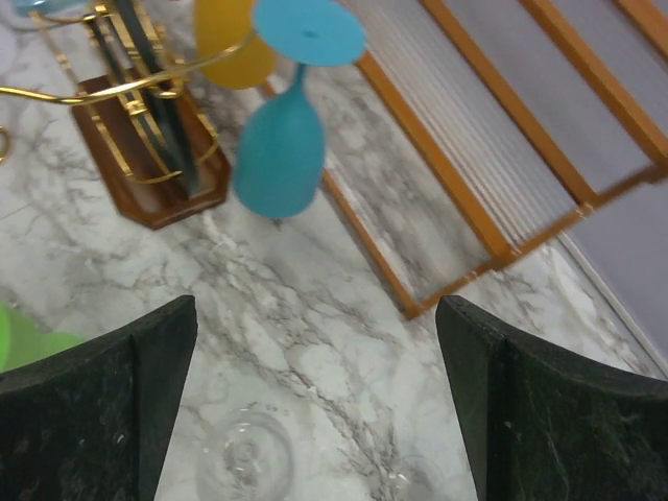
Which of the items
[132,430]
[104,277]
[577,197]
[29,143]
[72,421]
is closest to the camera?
[72,421]

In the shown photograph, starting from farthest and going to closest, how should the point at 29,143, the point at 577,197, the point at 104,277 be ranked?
the point at 29,143 → the point at 104,277 → the point at 577,197

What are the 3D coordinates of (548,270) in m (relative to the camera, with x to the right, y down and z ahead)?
(0.293, 0.025, 0.562)

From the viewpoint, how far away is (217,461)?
402 millimetres

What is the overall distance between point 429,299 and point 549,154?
19.7 centimetres

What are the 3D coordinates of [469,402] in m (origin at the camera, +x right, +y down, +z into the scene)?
(0.038, 0.043, 0.117)

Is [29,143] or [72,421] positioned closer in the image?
[72,421]

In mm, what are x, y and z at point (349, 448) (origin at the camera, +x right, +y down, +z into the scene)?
(14, 206, 431)

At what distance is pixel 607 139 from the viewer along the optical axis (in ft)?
1.424

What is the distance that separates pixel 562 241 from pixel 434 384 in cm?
29.0

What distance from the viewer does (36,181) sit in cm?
45.5

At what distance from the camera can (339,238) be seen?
511mm

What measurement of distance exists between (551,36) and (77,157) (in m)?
0.491

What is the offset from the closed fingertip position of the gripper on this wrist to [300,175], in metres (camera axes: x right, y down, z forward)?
(-0.026, -0.088, 0.224)

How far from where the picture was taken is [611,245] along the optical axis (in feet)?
1.801

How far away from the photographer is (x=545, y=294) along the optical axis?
548 millimetres

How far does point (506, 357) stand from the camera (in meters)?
0.093

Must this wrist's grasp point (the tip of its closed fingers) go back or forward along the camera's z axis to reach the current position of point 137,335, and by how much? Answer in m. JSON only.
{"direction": "back", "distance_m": 0.045}

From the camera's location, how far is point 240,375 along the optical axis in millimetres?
433

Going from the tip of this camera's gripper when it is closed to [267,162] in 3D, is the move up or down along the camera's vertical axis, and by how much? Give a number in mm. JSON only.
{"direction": "up", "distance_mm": 97}

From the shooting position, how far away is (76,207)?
1.493ft

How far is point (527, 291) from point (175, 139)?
0.465 metres

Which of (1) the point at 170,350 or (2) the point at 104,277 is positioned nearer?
(1) the point at 170,350

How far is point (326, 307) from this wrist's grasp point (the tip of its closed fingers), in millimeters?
331

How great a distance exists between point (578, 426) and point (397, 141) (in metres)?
0.548

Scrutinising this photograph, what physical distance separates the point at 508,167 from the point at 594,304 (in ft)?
0.884

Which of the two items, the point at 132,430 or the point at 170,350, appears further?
the point at 170,350
